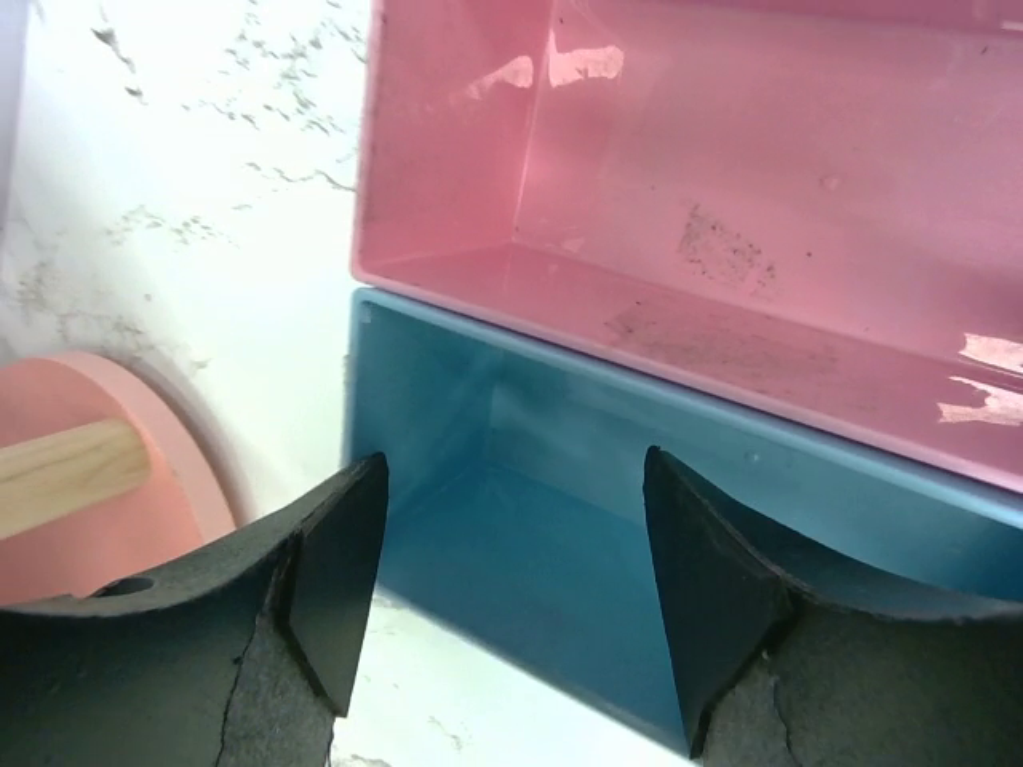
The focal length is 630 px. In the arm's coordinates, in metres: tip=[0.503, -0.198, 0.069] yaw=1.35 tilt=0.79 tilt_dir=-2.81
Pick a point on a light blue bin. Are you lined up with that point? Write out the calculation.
Light blue bin: at (517, 438)
Where the gripper would land, going straight down: (589, 415)
Error right in the picture ~ -0.024 m
Error up in the picture ~ -0.011 m
Picture right, in the arm's axes = (cos(yaw), sin(yaw)) = (cos(1.35), sin(1.35)) = (0.219, 0.976)
Picture up, in the arm's axes = (-sin(yaw), cos(yaw)) = (-0.976, 0.219)
Move = error right * picture right + error up * picture up = -0.024 * (0.219, 0.976) + (-0.011) * (-0.976, 0.219) = (0.005, -0.026) m
New position = tip + move = (0.503, -0.198) + (0.005, -0.026) = (0.508, -0.224) m
Length of the move = sqrt(0.005**2 + (-0.026)**2) = 0.026 m
Lined up (within 0.02 m)? 0.026 >= 0.02, so no
